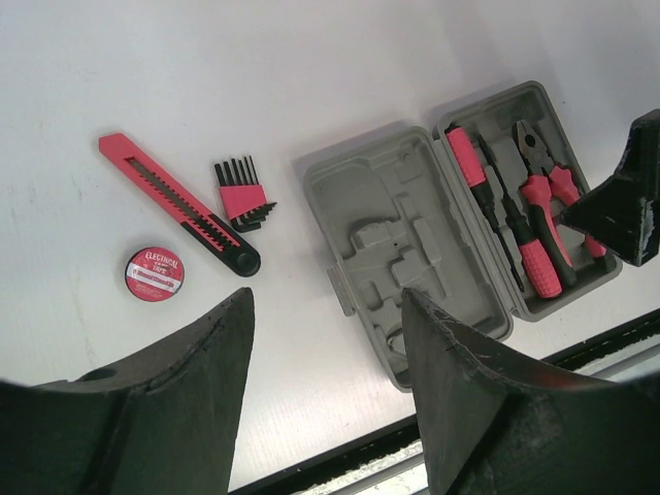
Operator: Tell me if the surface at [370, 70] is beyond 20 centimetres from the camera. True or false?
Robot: true
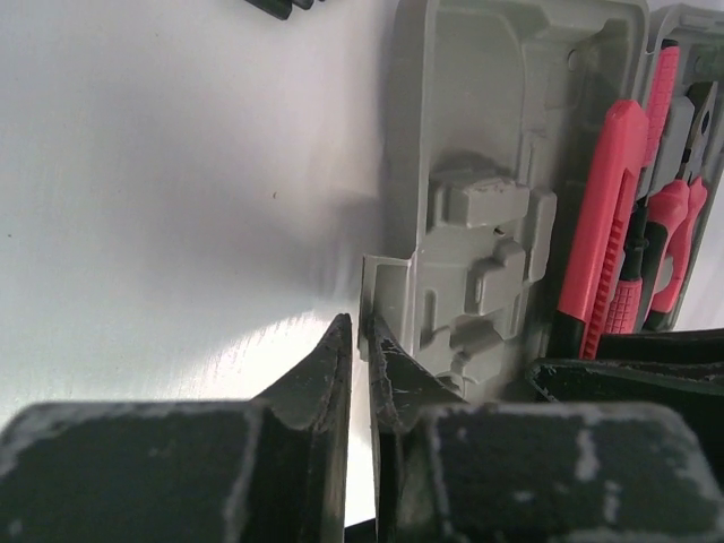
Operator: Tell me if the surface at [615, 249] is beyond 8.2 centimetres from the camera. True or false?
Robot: true
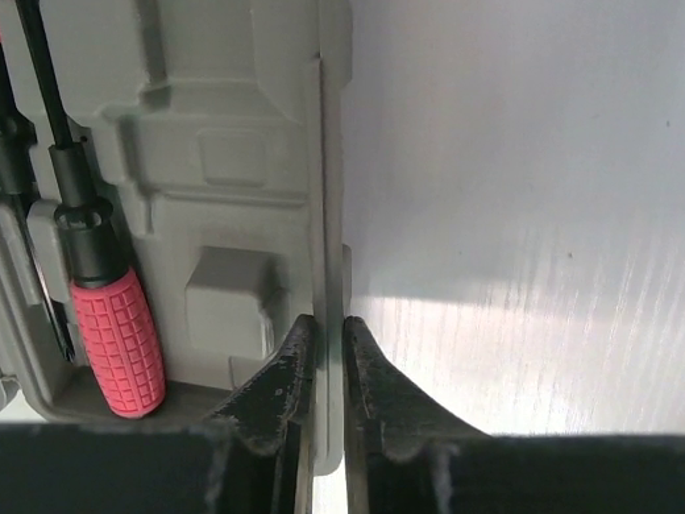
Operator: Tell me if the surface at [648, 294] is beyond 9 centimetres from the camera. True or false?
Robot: true
